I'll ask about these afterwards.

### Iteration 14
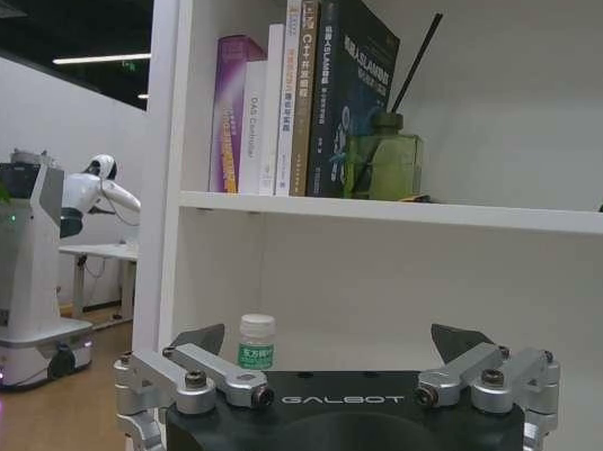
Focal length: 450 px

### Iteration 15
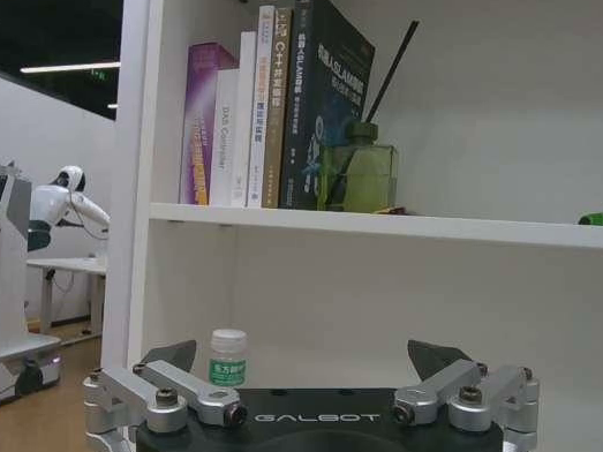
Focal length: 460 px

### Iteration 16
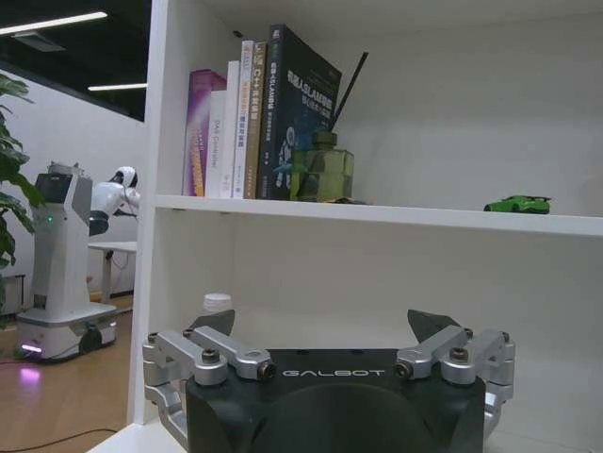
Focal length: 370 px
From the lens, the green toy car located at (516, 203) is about 42.5 cm away.
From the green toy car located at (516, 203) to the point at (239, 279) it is 52.2 cm.
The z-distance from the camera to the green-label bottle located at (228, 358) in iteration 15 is 49.7 cm.
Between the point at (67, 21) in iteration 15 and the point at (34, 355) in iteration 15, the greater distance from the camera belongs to the point at (67, 21) in iteration 15.
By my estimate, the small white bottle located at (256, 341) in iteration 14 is 50.6 cm from the camera.
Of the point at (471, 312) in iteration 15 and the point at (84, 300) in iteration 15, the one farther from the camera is the point at (84, 300) in iteration 15.
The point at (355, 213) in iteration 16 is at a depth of 44.2 cm.
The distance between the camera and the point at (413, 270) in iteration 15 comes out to 65.4 cm.
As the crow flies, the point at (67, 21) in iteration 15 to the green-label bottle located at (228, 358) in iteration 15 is 734.1 cm.
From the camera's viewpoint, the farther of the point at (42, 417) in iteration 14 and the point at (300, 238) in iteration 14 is the point at (42, 417) in iteration 14.
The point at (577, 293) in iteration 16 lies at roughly 56.7 cm from the camera.
